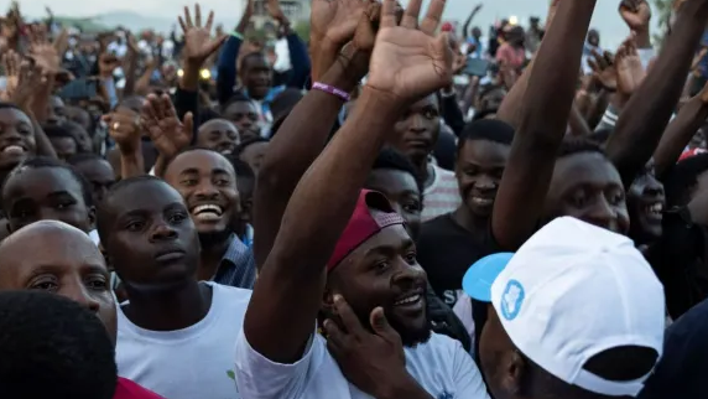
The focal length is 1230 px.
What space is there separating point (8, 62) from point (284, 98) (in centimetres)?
305

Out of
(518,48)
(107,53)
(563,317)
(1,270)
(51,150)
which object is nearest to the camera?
(563,317)

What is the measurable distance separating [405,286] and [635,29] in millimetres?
3674

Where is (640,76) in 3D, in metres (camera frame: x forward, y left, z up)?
(6.52, -1.49, 0.64)

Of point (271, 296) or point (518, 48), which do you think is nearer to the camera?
point (271, 296)

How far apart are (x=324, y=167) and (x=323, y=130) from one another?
0.58 metres

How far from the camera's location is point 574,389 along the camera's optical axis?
6.76 feet

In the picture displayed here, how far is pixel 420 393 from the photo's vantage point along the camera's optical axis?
8.93ft

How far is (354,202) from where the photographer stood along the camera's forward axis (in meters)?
2.64

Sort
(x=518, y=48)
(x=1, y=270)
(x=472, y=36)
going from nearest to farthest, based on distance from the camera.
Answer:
1. (x=1, y=270)
2. (x=518, y=48)
3. (x=472, y=36)

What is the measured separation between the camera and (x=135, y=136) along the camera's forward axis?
631 cm

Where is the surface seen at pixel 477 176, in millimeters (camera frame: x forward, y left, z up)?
(5065, -501, 94)

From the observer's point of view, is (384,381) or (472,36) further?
(472,36)

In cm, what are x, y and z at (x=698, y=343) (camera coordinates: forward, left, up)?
(252, -69, -29)

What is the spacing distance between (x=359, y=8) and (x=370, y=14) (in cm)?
19

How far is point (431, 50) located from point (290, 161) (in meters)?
0.56

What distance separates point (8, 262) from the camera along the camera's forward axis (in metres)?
3.09

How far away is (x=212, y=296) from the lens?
12.2 ft

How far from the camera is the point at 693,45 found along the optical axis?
4.23 metres

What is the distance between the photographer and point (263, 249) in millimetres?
3266

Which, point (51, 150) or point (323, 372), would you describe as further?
point (51, 150)

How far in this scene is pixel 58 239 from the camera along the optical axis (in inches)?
123

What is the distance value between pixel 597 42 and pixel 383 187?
6.78 metres
